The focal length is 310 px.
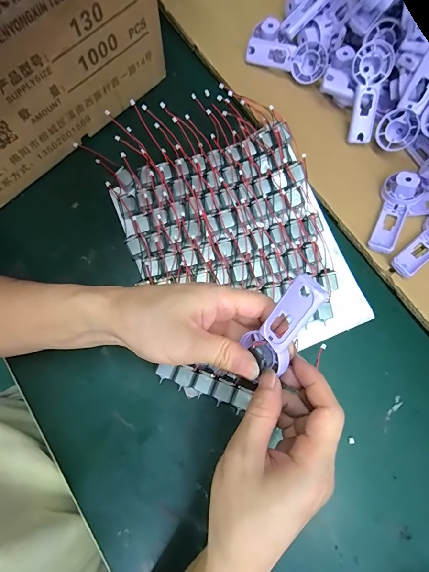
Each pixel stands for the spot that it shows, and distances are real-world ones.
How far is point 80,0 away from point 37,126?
0.370 feet

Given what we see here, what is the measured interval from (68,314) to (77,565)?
25.0 cm

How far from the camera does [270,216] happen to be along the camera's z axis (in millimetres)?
342

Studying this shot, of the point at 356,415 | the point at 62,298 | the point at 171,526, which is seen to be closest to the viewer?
the point at 62,298

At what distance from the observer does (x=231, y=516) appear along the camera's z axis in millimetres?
188

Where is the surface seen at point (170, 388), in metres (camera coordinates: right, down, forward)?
(-0.045, 0.102, 0.312)

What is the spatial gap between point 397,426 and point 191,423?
20.2 cm

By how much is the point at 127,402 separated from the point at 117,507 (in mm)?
93

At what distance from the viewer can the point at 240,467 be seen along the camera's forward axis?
0.197m

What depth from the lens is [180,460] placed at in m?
0.301

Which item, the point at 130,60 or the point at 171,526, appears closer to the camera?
the point at 171,526

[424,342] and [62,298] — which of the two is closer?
[62,298]

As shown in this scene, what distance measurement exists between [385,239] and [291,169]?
0.123m

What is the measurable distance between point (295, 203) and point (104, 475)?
33.5 cm

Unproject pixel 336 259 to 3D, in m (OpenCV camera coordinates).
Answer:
(0.130, -0.028, 0.337)

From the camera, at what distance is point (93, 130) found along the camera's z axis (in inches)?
14.41

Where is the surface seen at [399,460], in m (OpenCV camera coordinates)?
(0.179, 0.169, 0.305)

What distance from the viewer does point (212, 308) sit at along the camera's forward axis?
0.227 meters

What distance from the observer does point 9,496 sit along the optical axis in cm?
25.8

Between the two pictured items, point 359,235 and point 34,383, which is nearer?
point 34,383

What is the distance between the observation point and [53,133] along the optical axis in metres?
0.327

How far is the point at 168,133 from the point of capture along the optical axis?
0.352m

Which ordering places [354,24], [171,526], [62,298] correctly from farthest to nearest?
1. [354,24]
2. [171,526]
3. [62,298]
